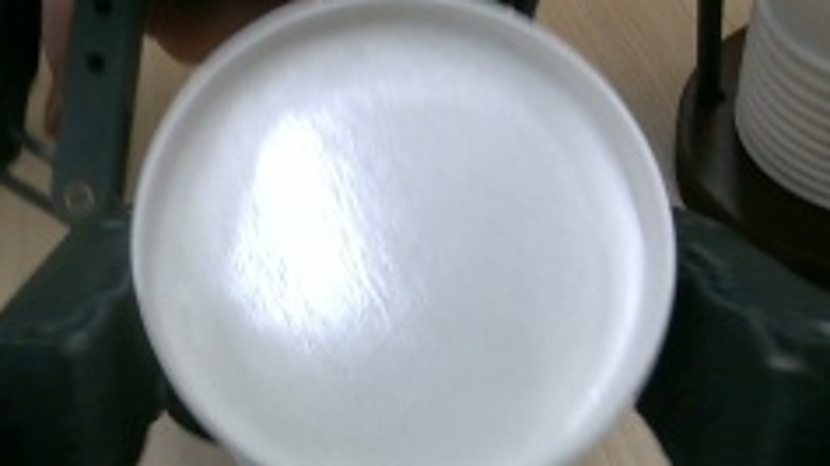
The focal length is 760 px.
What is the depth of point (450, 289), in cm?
8.0
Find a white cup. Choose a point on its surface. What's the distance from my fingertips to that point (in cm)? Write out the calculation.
Where the fingertips would meet: at (388, 257), depth ≈ 11.2 cm
White cup: at (404, 240), depth ≈ 8.1 cm
Forward = object depth - fingertip depth = 8.1 - 11.2 = -3.1 cm
Right of the fingertips ≈ -0.1 cm
Down from the fingertips ≈ -0.4 cm
Straight-line distance = sqrt(forward^2 + right^2 + down^2) = sqrt((-3.1)^2 + (-0.1)^2 + (-0.4)^2) = 3.1 cm
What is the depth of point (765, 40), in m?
0.194
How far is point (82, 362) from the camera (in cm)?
6.8
